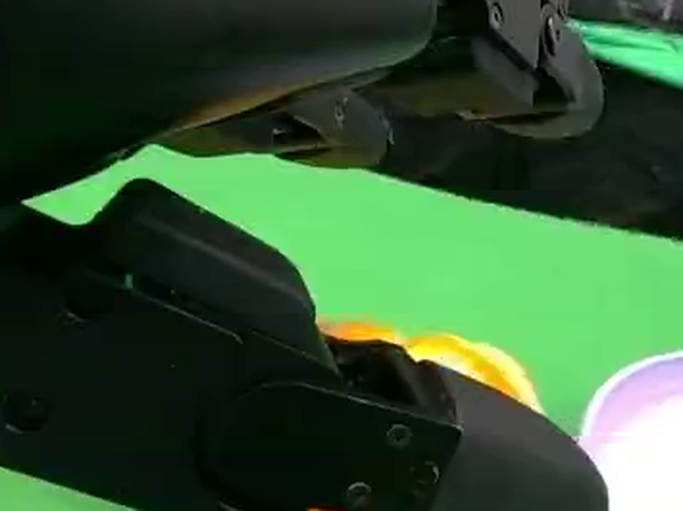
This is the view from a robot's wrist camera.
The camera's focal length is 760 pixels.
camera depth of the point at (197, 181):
49 centimetres
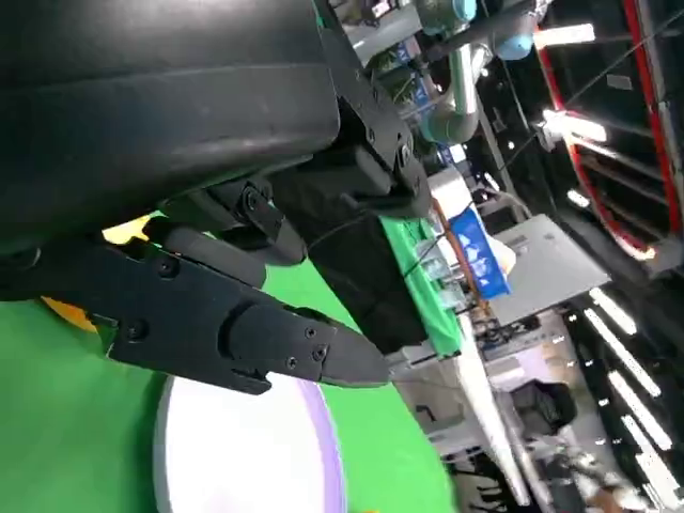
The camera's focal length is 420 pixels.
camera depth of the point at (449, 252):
108 centimetres
